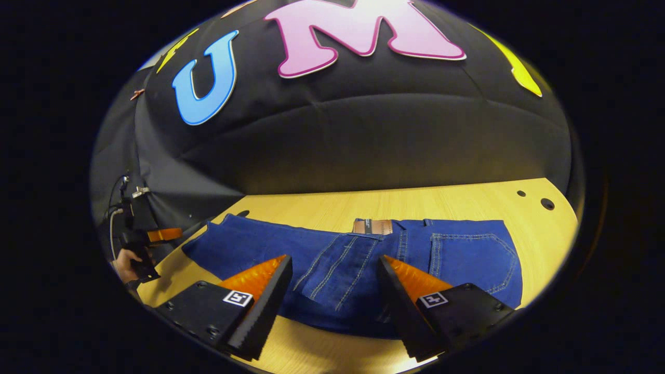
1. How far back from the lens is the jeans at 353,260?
19.9 centimetres.
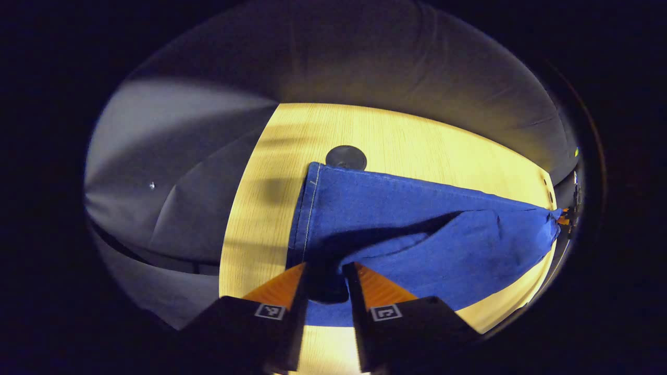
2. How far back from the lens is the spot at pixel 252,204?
21.0 centimetres.
